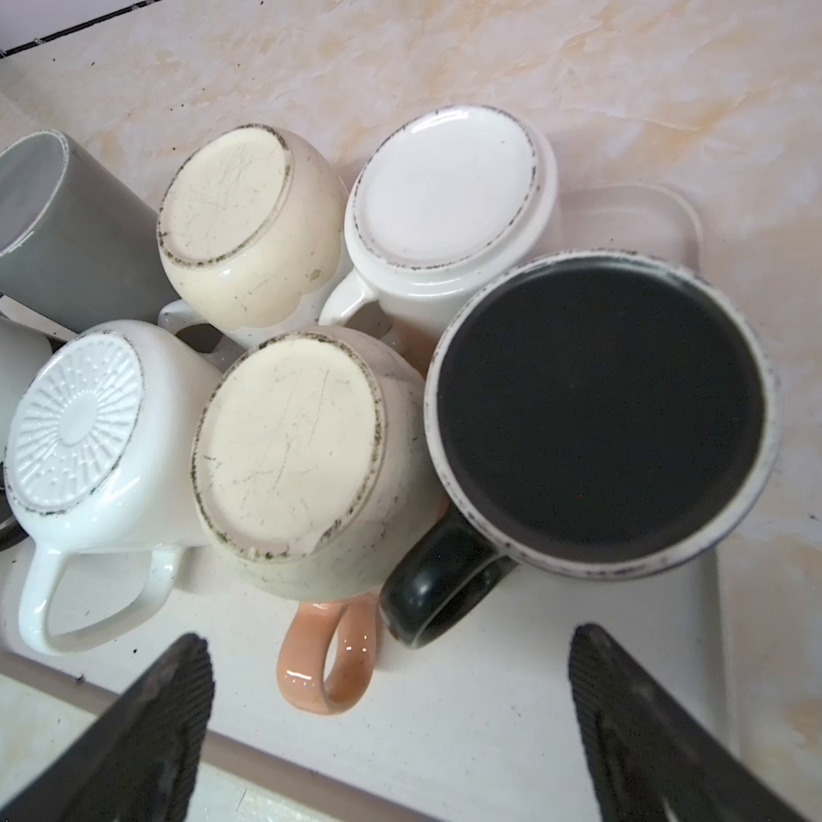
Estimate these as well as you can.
[request] Scanning the image like a line of English text, which would you come to first, the peach-handled mug near (298, 456) or the black mug near (603, 413)?
A) the black mug
B) the peach-handled mug
[reply] B
[request] Which of the gripper's sides, left or right, faces away from the black mug near (603, 413) from the wrist camera's view?
A) right
B) left
[reply] B
